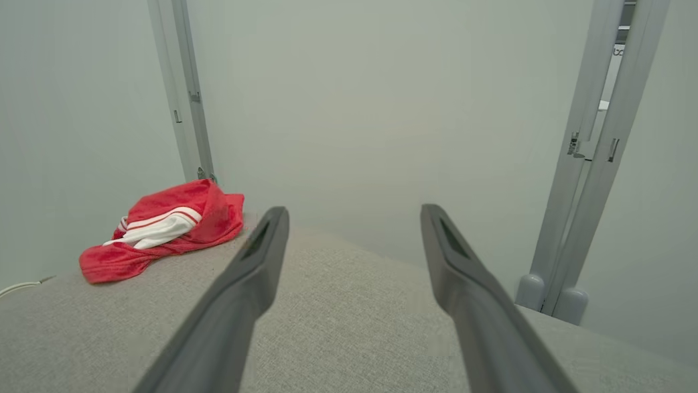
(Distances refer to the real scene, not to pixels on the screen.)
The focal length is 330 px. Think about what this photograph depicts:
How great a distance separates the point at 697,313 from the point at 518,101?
0.410 metres

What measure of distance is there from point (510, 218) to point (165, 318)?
55.0cm

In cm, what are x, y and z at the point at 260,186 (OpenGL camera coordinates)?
(-26.5, 2.9, -98.7)

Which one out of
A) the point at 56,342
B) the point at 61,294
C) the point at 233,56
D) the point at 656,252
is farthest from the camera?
the point at 233,56

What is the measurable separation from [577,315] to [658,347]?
0.386 feet

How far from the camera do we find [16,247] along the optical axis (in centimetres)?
69.8

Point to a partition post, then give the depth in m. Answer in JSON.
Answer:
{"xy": [181, 82], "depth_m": 0.931}

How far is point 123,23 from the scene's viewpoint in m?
0.769

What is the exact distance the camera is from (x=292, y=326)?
315 millimetres

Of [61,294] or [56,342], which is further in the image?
[61,294]

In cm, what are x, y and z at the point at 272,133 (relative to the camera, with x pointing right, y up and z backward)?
(-20.3, 16.8, -88.1)

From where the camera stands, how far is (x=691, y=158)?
43.2cm

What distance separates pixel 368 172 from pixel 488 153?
0.256 metres

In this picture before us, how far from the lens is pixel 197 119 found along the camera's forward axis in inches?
39.61

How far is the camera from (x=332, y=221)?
2.800 feet

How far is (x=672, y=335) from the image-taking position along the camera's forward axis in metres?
0.508

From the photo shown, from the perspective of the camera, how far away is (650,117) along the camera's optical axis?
1.455 feet

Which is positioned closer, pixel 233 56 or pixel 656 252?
pixel 656 252
